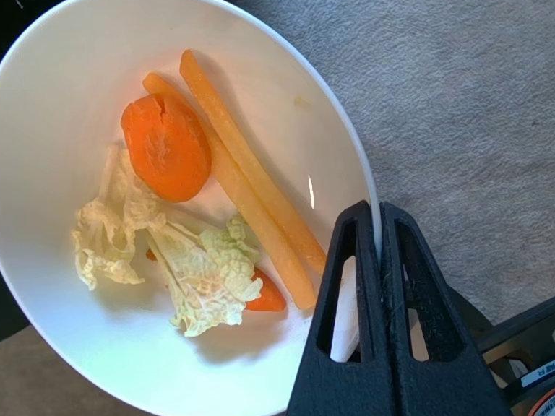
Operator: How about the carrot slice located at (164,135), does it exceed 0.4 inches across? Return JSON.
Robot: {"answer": true}
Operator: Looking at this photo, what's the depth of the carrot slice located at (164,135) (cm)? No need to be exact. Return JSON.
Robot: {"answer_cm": 15}
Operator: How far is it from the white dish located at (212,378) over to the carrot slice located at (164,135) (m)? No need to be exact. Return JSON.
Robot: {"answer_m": 0.08}
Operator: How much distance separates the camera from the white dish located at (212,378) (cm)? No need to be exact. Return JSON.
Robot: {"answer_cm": 16}
